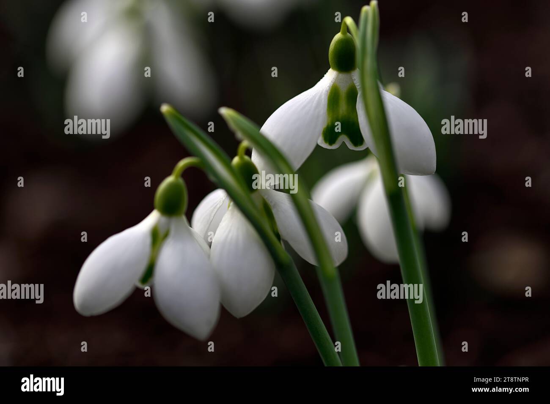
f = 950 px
To fit around the snowdrop flower at [346, 118], the fingers should spread 0.028 meters.
